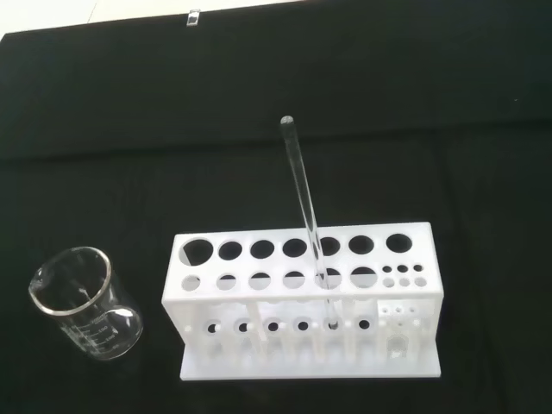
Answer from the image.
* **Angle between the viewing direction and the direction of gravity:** 41 degrees
